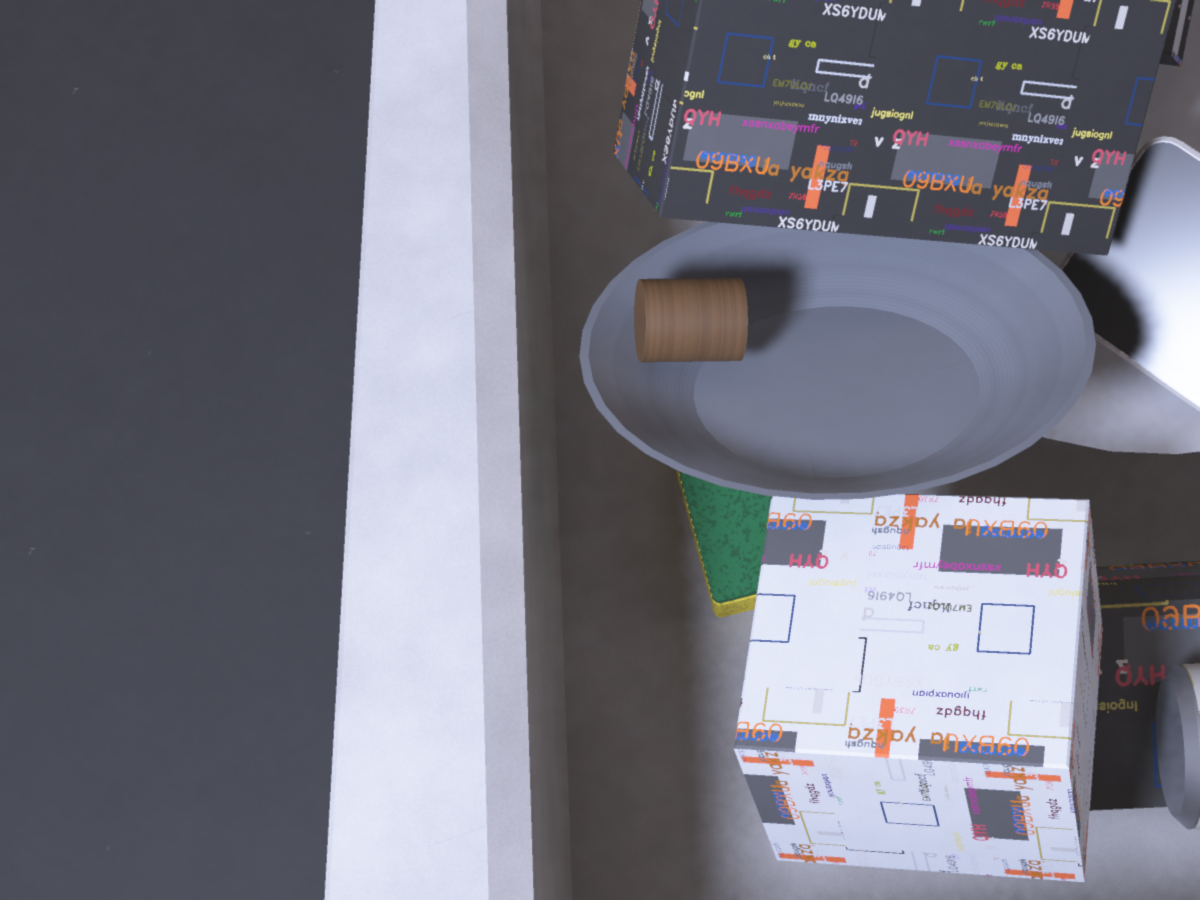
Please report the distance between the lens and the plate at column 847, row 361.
85.5 cm

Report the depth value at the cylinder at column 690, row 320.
82.8 cm

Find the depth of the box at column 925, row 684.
74.3 cm

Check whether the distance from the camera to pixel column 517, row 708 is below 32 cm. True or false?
False

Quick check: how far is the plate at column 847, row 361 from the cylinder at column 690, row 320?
6.2 cm

